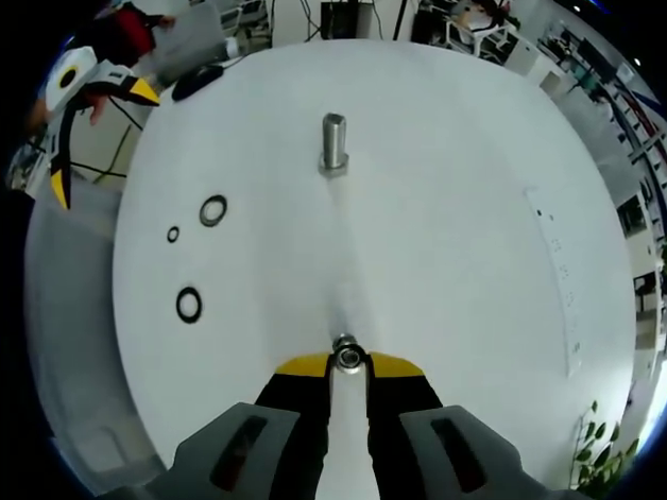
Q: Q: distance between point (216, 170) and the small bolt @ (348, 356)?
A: Approximately 0.230 m
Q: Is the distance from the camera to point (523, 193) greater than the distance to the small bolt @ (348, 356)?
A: Yes
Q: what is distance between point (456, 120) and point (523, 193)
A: Approximately 0.141 m
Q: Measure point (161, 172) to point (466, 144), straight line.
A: Approximately 0.405 m
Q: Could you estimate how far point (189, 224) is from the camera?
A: Approximately 0.201 m
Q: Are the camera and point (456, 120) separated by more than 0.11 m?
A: Yes
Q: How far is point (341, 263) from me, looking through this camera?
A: Approximately 0.191 m
